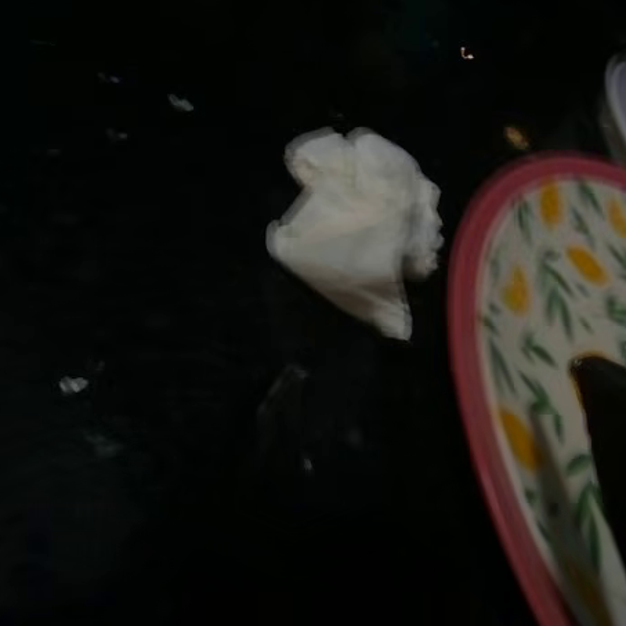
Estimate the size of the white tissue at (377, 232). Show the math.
Real span ≈ 4.3 cm
Opposite edges: (294, 202), (435, 254)
Apparent span = √((435 - 294)² + (254 - 202)²) = 150 px
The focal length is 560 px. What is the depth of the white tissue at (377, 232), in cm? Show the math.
Depth = focal length × real span / apparent span = 560 × 4.3 / 150 = 16.1 cm
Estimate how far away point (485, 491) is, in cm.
11.9
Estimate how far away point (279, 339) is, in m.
0.137
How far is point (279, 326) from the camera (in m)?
0.139
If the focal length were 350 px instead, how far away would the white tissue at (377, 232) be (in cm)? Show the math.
Depth = focal length × real span / apparent span = 350 × 4.3 / 150 = 10.0 cm
